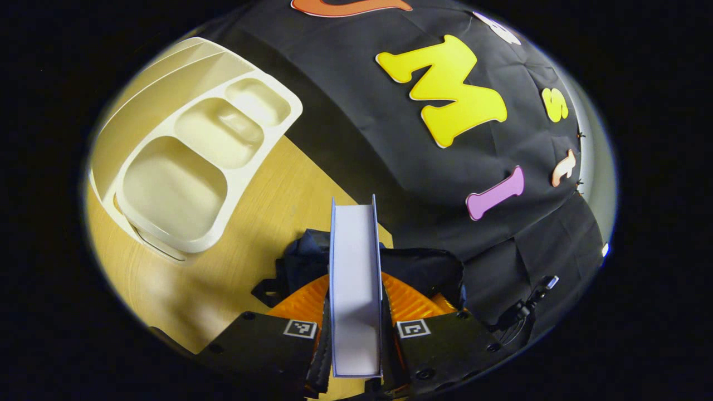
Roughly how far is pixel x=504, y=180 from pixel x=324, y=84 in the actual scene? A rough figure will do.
roughly 26 inches
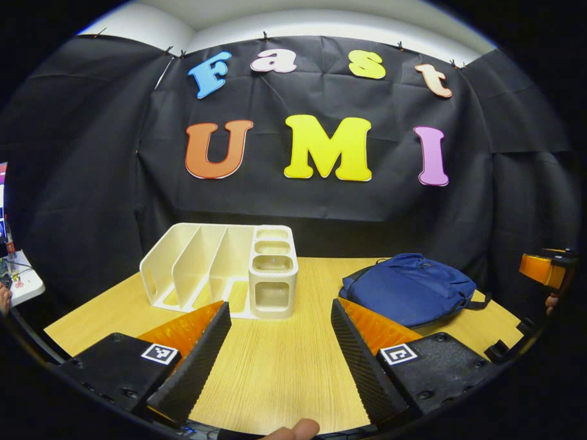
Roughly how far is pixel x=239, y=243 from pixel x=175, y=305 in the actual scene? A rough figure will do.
roughly 10 inches
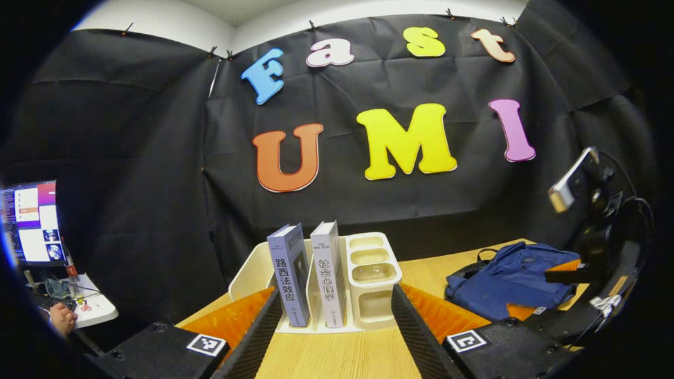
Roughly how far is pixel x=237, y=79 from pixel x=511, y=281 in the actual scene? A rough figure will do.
roughly 53 inches
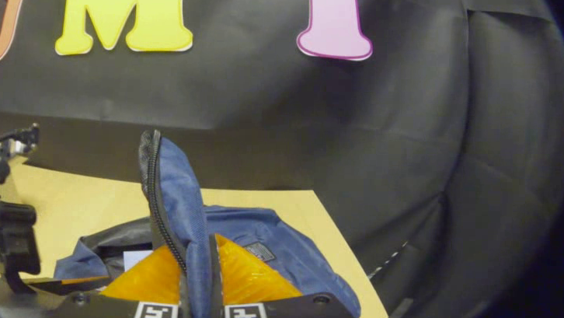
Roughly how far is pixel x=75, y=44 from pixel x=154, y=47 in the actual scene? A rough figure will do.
roughly 8 inches
